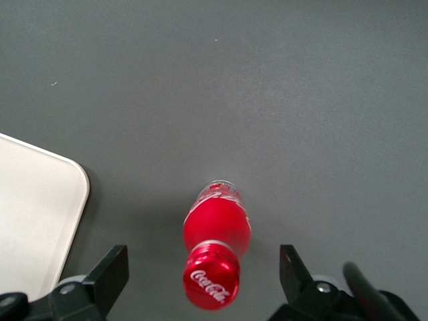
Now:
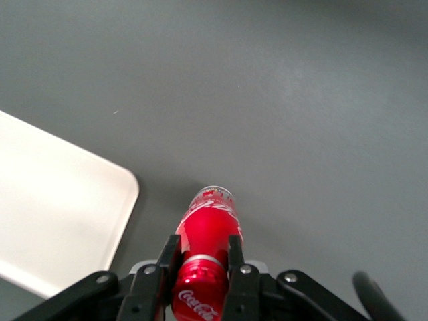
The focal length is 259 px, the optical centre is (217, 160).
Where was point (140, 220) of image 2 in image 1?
[94, 224]
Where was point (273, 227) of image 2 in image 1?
[274, 217]
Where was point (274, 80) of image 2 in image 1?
[260, 25]
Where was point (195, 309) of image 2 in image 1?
moved
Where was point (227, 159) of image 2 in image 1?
[206, 131]
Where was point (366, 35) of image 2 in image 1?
out of view
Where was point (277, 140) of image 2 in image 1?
[269, 101]
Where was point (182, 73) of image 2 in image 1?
[141, 24]
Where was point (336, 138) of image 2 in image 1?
[343, 94]
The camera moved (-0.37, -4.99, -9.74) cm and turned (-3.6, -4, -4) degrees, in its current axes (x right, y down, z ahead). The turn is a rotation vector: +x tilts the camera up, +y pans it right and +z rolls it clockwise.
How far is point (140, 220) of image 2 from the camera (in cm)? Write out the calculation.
In image 1: (94, 224)
Lens distortion: small
Corrected for the turn = (94, 224) rotated by (3.6, 4, 4) degrees = (113, 198)
Disparity in x = 113 - 140 = -27 px
Pixels from centre = 113 - 217 = -104 px
Depth = (focal length * move right - pixels from centre * move ahead) / disparity = (259 * (-0.37) - (-104) * (-9.74)) / (-27) = (-95.83 - 1012.96) / (-27) = -1108.79 / (-27) = 41.1 cm
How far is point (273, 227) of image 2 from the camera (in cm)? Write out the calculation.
In image 1: (274, 217)
Lens distortion: small
Corrected for the turn = (274, 217) rotated by (3.6, 4, 4) degrees = (289, 205)
Disparity in y = 205 - 227 = -22 px
Pixels from centre = 205 - 160 = 45 px
Depth = (focal length * move down - pixels from centre * move ahead) / disparity = (259 * (-4.99) - 45 * (-9.74)) / (-22) = (-1292.41 - (-438.3)) / (-22) = -854.11 / (-22) = 38.8 cm
